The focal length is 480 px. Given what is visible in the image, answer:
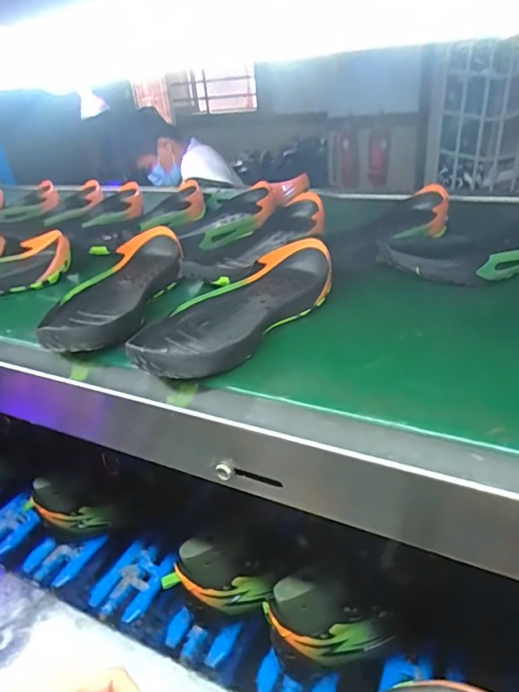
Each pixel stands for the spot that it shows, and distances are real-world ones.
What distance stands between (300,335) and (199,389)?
139mm

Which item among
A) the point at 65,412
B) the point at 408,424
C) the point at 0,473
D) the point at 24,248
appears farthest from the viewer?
the point at 0,473

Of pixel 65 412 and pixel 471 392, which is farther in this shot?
pixel 65 412

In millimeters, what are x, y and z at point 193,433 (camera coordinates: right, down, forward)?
(-58, 76, 414)

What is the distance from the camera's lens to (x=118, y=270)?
2.109ft

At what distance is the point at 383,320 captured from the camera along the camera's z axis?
1.661 ft

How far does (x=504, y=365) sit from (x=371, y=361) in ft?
0.365

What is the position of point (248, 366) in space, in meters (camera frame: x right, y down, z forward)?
(-0.011, 0.020, 0.462)

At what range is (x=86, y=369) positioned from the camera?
0.490 m

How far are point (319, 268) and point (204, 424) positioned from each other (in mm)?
254

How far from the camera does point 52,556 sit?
2.580ft

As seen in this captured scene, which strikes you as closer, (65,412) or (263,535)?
(65,412)

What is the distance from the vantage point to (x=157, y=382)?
45.1cm

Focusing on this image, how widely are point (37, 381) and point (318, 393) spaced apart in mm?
291

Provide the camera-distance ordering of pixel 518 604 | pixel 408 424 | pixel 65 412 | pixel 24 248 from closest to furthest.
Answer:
pixel 408 424 → pixel 65 412 → pixel 518 604 → pixel 24 248

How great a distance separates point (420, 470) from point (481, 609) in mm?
358

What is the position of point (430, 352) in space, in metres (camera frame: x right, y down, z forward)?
(0.161, 0.006, 0.453)

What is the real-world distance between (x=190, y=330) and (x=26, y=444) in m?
0.661

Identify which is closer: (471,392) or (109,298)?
(471,392)

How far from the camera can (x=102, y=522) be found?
2.625 ft

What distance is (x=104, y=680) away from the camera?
1.001 feet

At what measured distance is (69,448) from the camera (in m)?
1.003

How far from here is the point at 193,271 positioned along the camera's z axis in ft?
1.938
